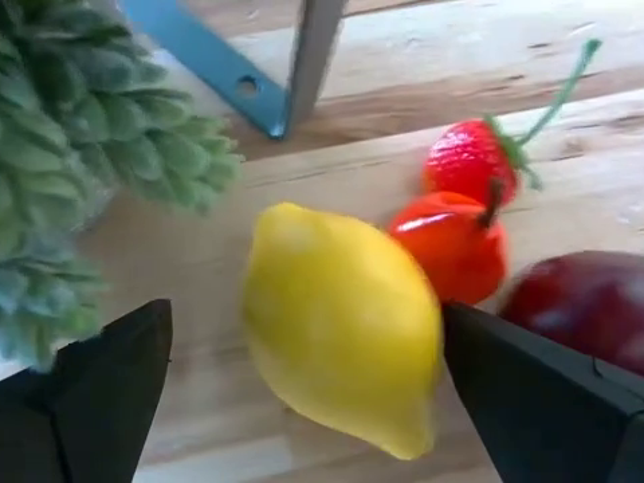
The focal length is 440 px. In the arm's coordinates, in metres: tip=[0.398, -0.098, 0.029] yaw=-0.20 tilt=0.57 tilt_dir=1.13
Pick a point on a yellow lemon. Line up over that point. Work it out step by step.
Yellow lemon: pixel (340, 303)
Going straight down, the gripper lands at: (304, 321)
Gap right in the picture ≈ 0.004 m
Gap up in the picture ≈ 0.003 m
Picture right, in the arm's axes = (cos(yaw), sin(yaw)) = (cos(-0.20), sin(-0.20)) = (0.980, -0.199)
Picture up, in the arm's axes = (-sin(yaw), cos(yaw)) = (0.199, 0.980)
Move = gap right · picture right + gap up · picture up = 0.004 · (0.980, -0.199) + 0.003 · (0.199, 0.980) = (0.005, 0.002) m
Target = tip + move = (0.398, -0.098) + (0.005, 0.002) = (0.403, -0.096) m
Length of the move = √(0.005² + 0.002²) = 0.005 m
Already lined up (within 0.02 m)? 0.005 < 0.02, so yes
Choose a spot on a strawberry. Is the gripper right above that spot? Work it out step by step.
Strawberry: pixel (478, 154)
Going straight down, the gripper lands at: (304, 321)
Gap right in the picture ≈ 0.050 m
Gap up in the picture ≈ 0.046 m
Picture right, in the arm's axes = (cos(yaw), sin(yaw)) = (cos(-0.20), sin(-0.20)) = (0.980, -0.199)
Picture up, in the arm's axes = (-sin(yaw), cos(yaw)) = (0.199, 0.980)
Move = gap right · picture right + gap up · picture up = 0.050 · (0.980, -0.199) + 0.046 · (0.199, 0.980) = (0.058, 0.035) m
Target = tip + move = (0.398, -0.098) + (0.058, 0.035) = (0.456, -0.063) m
Length of the move = √(0.058² + 0.035²) = 0.068 m
Lined up (within 0.02 m)? 0.068 ≥ 0.02, so no
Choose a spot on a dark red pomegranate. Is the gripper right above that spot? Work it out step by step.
Dark red pomegranate: pixel (603, 301)
Going straight down, the gripper lands at: (304, 321)
Gap right in the picture ≈ 0.062 m
Gap up in the picture ≈ 0.003 m
Picture right, in the arm's axes = (cos(yaw), sin(yaw)) = (cos(-0.20), sin(-0.20)) = (0.980, -0.199)
Picture up, in the arm's axes = (-sin(yaw), cos(yaw)) = (0.199, 0.980)
Move = gap right · picture right + gap up · picture up = 0.062 · (0.980, -0.199) + 0.003 · (0.199, 0.980) = (0.061, -0.009) m
Target = tip + move = (0.398, -0.098) + (0.061, -0.009) = (0.459, -0.107) m
Length of the move = √(0.061² + (-0.009)²) = 0.062 m
Lined up (within 0.02 m)? 0.062 ≥ 0.02, so no
